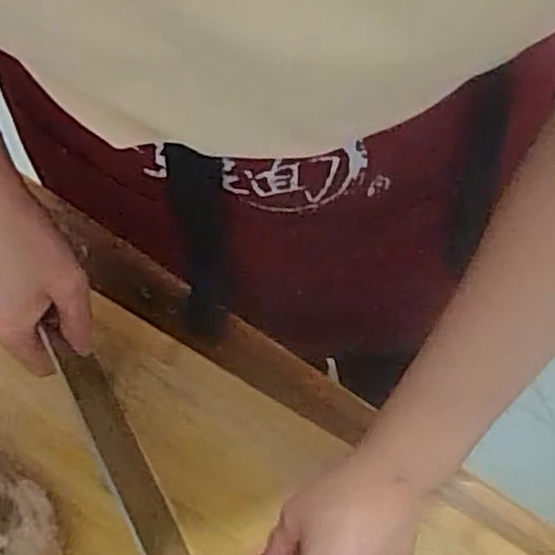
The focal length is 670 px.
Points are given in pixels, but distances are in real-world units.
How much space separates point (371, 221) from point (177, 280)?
15.3cm

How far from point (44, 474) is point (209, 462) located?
11.3cm

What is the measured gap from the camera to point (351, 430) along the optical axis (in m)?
0.48

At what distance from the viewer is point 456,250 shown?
1.575 feet

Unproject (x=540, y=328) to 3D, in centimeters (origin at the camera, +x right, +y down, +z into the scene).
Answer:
(13.1, 2.5, 32.3)

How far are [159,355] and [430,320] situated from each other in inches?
7.80

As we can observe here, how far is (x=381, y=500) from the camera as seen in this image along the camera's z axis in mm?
354

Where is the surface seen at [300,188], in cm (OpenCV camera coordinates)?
(1.3, -4.6, 36.8)

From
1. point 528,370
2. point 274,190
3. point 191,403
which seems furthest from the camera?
point 191,403

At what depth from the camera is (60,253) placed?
0.40m

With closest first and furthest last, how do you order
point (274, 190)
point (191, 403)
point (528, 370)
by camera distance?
1. point (528, 370)
2. point (274, 190)
3. point (191, 403)

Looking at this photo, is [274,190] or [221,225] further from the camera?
[221,225]

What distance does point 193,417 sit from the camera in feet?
1.58

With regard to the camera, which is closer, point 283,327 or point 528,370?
point 528,370

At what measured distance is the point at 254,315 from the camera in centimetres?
51.9

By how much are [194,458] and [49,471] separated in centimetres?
10.0

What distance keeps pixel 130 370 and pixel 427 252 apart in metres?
0.23

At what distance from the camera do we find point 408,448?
13.84 inches

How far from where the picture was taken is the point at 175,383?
0.49 metres

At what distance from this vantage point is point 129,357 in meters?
0.49

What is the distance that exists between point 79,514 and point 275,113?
32.7 cm

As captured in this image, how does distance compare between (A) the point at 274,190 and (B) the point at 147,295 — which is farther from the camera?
(B) the point at 147,295

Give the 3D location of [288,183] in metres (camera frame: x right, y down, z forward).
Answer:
(0.007, -0.048, 0.364)
